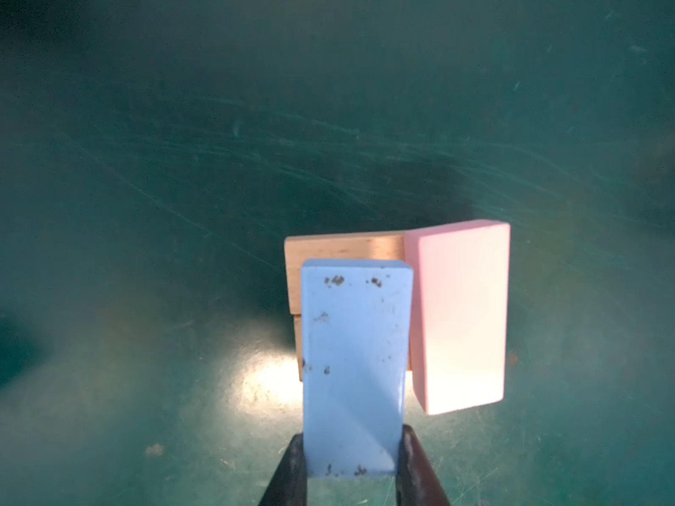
how much farther the spot at x=448, y=149 is than the light-blue block at x=355, y=364:
3.3 centimetres
depth reading for the pink block at x=460, y=315:
9.0 centimetres
deeper object, the spot at x=529, y=473 vs the spot at x=344, y=39:
the spot at x=529, y=473
distance camera to the spot at x=98, y=365:
11.1 centimetres
viewer distance to the spot at x=257, y=158:
10.3 centimetres
the spot at x=221, y=361 range from camera:
11.6 centimetres
measured depth of the spot at x=182, y=411:
11.8 centimetres
